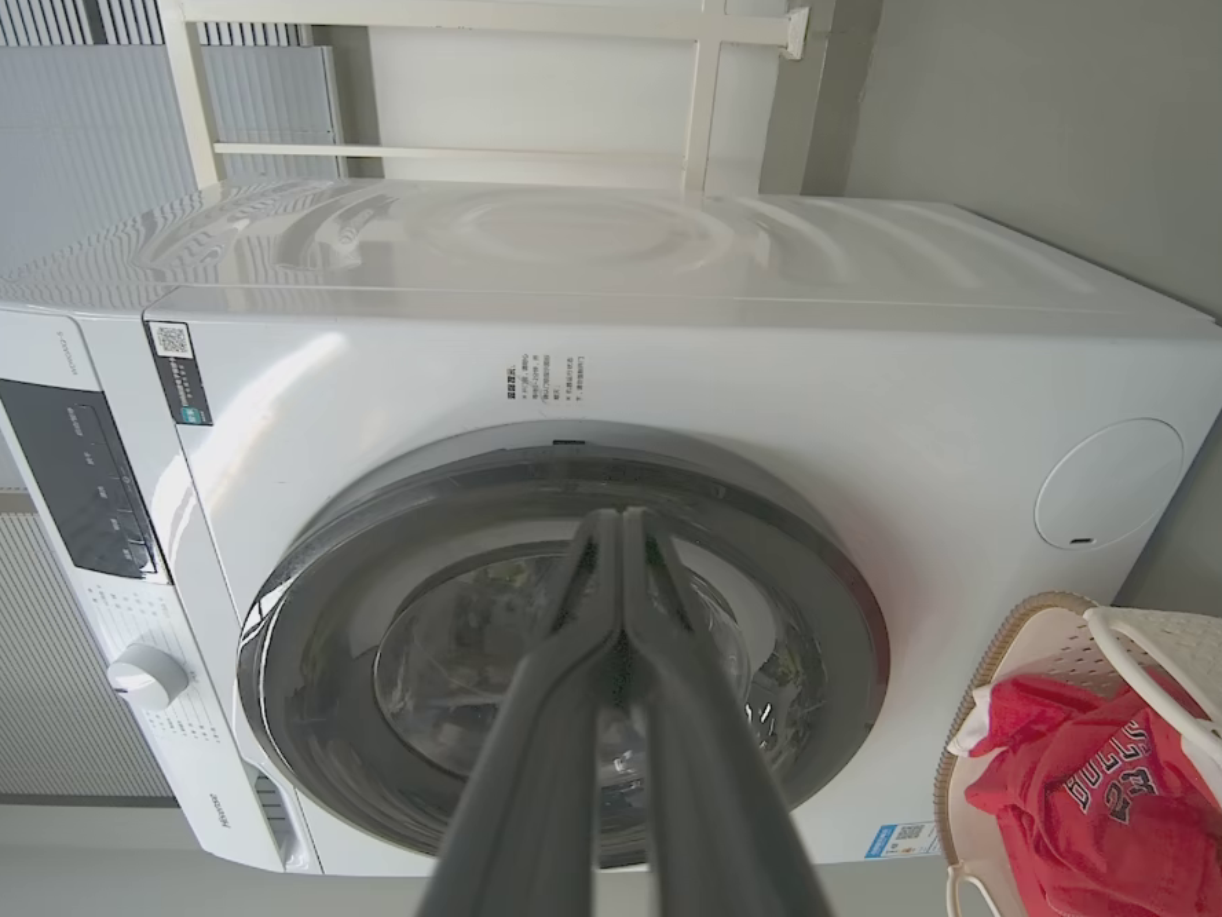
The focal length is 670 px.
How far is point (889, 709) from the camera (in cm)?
53.4
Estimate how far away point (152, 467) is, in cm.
40.5
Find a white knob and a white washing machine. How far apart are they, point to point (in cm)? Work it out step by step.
White knob: at (145, 678), depth ≈ 48.7 cm
White washing machine: at (335, 382), depth ≈ 37.5 cm
Difference across the image ≈ 28.3 cm
Depth difference = 48.7 − 37.5 = 11.2 cm
Distance = √(difference across the image² + depth difference²) = √(28.3² + 11.2²) = 30.4 cm
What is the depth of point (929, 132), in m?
0.747
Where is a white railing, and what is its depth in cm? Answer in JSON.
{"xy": [708, 26], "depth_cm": 91.8}
